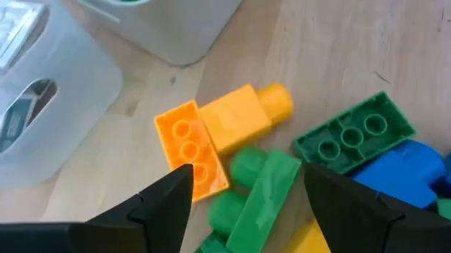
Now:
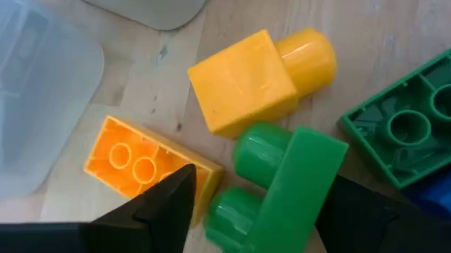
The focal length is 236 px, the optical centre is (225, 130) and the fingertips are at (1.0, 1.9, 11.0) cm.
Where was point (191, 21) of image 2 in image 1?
[196, 62]
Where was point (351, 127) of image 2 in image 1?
[298, 147]
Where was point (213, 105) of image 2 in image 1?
[218, 133]
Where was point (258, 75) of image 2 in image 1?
[246, 113]
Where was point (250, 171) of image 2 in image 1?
[241, 178]
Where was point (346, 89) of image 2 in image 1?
[298, 122]
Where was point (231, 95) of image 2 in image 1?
[228, 124]
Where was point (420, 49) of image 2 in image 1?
[342, 101]
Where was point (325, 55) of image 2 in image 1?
[287, 102]
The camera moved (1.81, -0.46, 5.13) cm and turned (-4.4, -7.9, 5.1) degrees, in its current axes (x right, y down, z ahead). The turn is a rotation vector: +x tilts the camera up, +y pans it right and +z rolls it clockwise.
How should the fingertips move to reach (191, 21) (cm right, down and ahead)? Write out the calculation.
In image 1: (196, 62)
Lens distortion: small
Without the rotation = (196, 62) rotated by (4.4, 7.9, -5.1) degrees = (222, 44)
Disparity in x = 222 - 191 = 31 px
Pixels from centre = 222 - 225 = -3 px
Depth = (focal length × move right - pixels from centre × move ahead) / disparity = (236 × 1.81 - (-3) × 5.13) / 31 = (427.16 - (-15.39)) / 31 = 442.55 / 31 = 14.3 cm
Right of the camera = (x - centre x) × depth / focal length = (191 - 225) × 14.3 / 236 = -2.1 cm
Down from the camera = (y - centre y) × depth / focal length = (21 - 130) × 14.3 / 236 = -6.6 cm
From the fingertips = (right, down, depth) - fingertips = (-2.1, -6.6, 14.3) - (1.0, 1.9, 11.0) = (-3.1, -8.5, 3.3) cm
Would closing now pinch that exact spot? no
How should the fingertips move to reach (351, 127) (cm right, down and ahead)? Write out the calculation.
In image 1: (298, 147)
Lens distortion: small
Without the rotation = (298, 147) rotated by (4.4, 7.9, -5.1) degrees = (336, 121)
Disparity in x = 336 - 351 = -15 px
Pixels from centre = 336 - 225 = 111 px
Depth = (focal length × move right - pixels from centre × move ahead) / disparity = (236 × 1.81 - 111 × 5.13) / (-15) = (427.16 - 569.43) / (-15) = -142.27 / (-15) = 9.5 cm
Right of the camera = (x - centre x) × depth / focal length = (351 - 225) × 9.5 / 236 = 5.1 cm
Down from the camera = (y - centre y) × depth / focal length = (127 - 130) × 9.5 / 236 = -0.1 cm
From the fingertips = (right, down, depth) - fingertips = (5.1, -0.1, 9.5) - (1.0, 1.9, 11.0) = (4.1, -2.0, -1.5) cm
Would closing now pinch that exact spot? no
